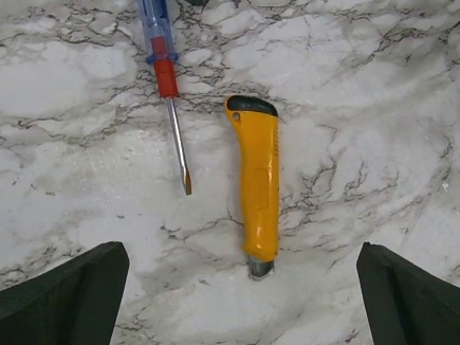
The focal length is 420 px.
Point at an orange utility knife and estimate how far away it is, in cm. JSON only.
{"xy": [253, 116], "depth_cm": 30.2}
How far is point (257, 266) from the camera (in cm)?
33.4
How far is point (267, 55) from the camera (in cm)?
32.1
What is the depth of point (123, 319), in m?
0.330
